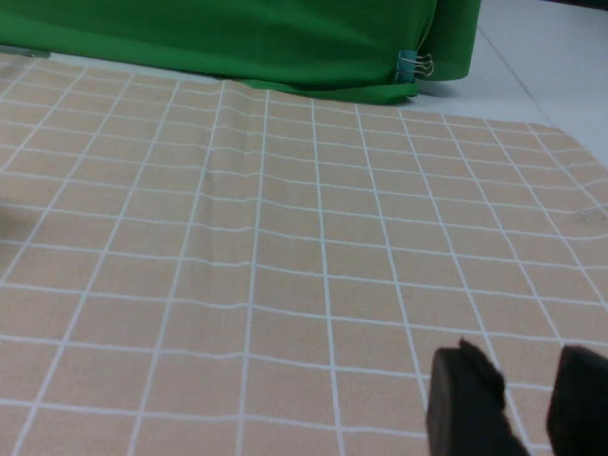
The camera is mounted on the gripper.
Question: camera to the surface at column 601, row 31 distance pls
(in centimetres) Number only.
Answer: 106.3

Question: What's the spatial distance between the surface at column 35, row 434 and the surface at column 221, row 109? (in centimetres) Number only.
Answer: 37.6

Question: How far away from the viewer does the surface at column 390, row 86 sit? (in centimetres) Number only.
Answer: 62.8

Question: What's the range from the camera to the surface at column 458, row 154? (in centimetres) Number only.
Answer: 55.1

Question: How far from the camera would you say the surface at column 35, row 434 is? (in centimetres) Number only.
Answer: 25.4

